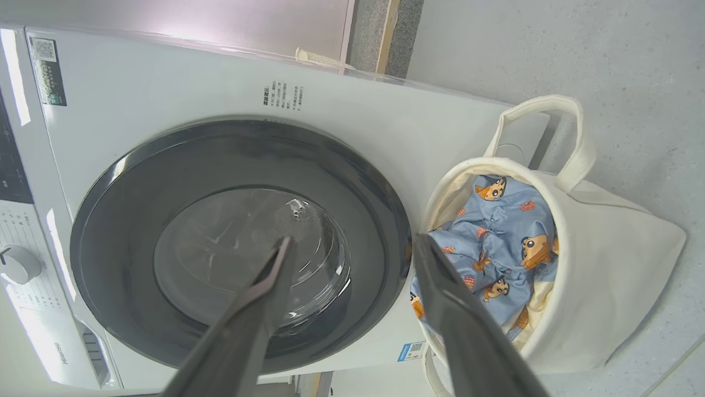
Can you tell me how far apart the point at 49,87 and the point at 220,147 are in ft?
0.612

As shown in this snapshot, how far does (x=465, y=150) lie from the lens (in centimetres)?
48.5

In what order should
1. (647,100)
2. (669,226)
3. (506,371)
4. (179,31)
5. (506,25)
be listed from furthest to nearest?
(179,31) > (506,25) > (647,100) > (669,226) > (506,371)

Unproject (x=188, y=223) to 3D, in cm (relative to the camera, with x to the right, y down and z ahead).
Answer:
(-24.3, 3.7, 44.0)

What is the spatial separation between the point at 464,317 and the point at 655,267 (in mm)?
417

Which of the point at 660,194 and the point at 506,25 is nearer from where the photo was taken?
the point at 660,194

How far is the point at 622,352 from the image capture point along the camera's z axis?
1.308 feet

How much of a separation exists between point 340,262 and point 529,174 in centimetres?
33.2

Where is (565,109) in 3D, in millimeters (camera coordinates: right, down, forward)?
(265, -111, 365)

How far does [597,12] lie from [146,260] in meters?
0.816

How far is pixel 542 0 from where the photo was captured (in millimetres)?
576

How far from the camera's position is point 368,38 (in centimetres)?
106.9

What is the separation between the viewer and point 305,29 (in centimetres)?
124.5

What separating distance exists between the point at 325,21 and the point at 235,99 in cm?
108.6

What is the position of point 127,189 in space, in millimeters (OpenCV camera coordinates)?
(-264, -10, 344)

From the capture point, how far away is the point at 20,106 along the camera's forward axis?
1.008 feet

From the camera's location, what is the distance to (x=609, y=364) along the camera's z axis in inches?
16.22

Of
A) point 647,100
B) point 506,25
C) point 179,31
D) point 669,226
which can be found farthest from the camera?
point 179,31

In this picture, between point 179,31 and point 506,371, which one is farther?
point 179,31

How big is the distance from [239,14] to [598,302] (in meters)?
1.384

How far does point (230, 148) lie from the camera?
0.345 meters

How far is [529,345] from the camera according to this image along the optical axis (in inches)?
11.88

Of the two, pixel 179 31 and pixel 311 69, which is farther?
pixel 179 31
